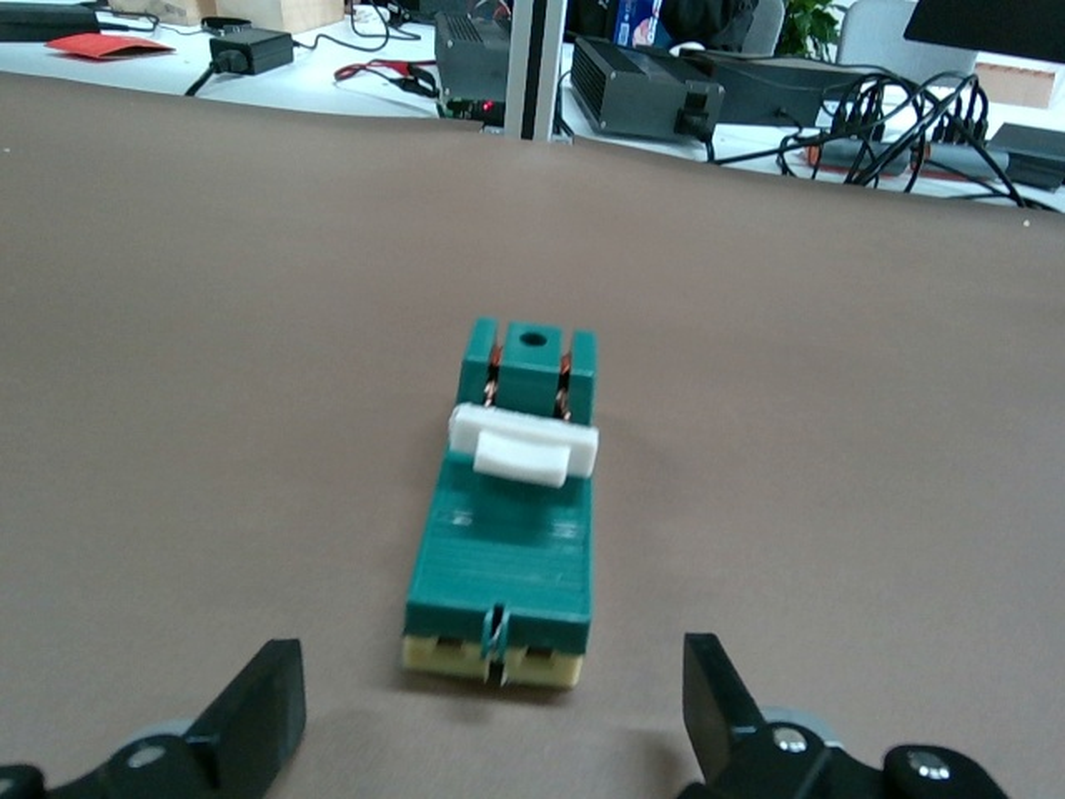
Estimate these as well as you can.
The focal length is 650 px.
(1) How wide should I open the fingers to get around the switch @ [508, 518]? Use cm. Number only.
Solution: 4.2
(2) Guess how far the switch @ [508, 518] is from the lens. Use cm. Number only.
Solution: 16.3
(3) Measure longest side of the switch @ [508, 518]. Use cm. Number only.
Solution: 10.6
